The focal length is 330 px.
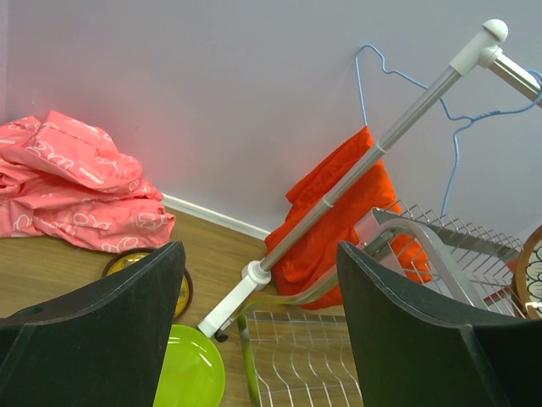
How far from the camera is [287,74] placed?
0.582 m

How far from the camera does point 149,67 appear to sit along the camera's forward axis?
22.08 inches

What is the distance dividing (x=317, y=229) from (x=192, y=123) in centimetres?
31.0

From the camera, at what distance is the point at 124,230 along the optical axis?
565 millimetres

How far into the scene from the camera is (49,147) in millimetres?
492

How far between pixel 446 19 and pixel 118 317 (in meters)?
0.643

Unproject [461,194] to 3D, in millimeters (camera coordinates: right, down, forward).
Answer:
(453, -31, 790)

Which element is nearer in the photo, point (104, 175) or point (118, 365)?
point (118, 365)

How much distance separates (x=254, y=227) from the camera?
815 mm

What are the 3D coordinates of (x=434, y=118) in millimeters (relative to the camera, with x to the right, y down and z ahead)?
(318, -176, 652)

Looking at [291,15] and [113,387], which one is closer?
[113,387]

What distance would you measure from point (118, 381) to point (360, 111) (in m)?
0.629

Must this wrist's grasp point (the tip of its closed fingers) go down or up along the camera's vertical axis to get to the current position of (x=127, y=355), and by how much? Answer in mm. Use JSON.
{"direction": "down", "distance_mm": 23}

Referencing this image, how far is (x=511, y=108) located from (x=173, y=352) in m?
0.762

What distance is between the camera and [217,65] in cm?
56.6

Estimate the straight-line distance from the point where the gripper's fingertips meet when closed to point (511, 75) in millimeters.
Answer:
412

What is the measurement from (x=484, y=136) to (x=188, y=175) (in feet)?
2.062

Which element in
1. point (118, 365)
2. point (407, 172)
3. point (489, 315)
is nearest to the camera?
point (489, 315)

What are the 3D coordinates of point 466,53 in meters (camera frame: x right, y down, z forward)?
(0.233, -0.185, 0.396)

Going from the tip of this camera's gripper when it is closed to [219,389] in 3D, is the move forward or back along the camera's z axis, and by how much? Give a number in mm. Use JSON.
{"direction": "forward", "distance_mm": 351}

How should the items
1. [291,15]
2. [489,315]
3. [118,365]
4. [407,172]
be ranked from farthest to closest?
[407,172] → [291,15] → [118,365] → [489,315]

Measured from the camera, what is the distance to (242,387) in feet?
1.754

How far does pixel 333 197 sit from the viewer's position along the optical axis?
54.3cm

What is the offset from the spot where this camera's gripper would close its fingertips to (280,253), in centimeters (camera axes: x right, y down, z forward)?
(2.1, 7.1, 49.2)

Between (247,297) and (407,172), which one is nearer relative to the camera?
(247,297)

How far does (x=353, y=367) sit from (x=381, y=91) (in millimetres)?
550

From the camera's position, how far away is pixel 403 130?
0.463 m
